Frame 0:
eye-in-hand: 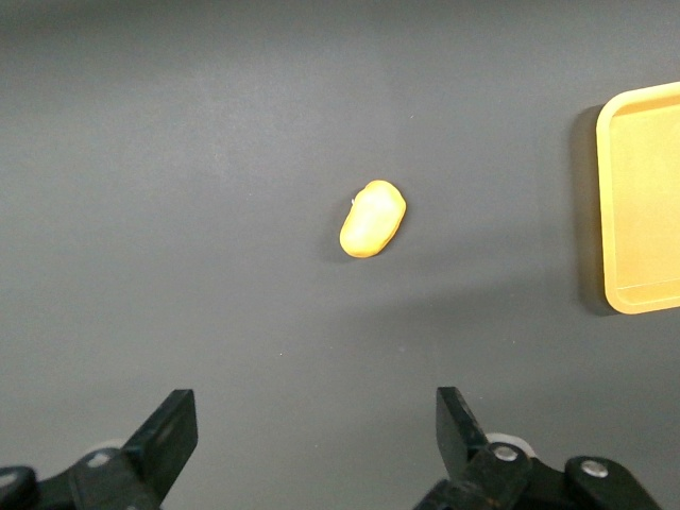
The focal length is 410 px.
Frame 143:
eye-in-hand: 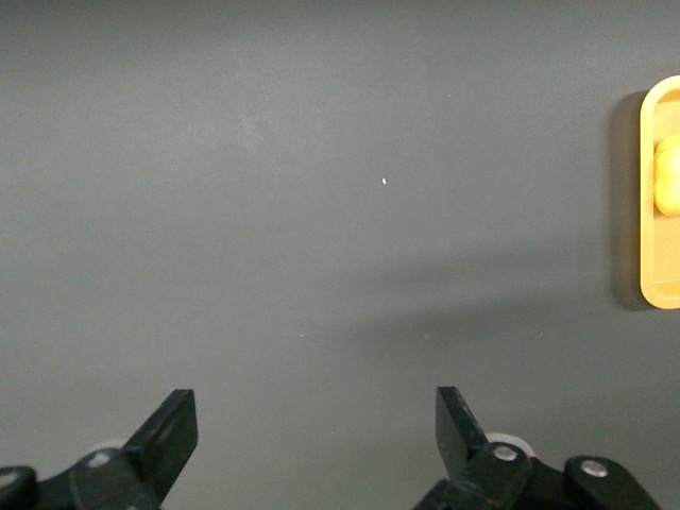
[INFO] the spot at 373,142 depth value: 484 mm.
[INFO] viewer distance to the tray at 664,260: 499 mm.
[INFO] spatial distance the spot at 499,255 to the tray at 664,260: 200 mm.
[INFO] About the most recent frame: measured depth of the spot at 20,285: 527 mm.
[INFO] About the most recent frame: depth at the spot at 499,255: 506 mm.
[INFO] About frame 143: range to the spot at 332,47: 464 mm.
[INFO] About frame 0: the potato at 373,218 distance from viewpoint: 464 mm.
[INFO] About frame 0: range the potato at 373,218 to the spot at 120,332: 364 mm.
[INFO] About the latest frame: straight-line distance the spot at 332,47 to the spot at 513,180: 262 mm.
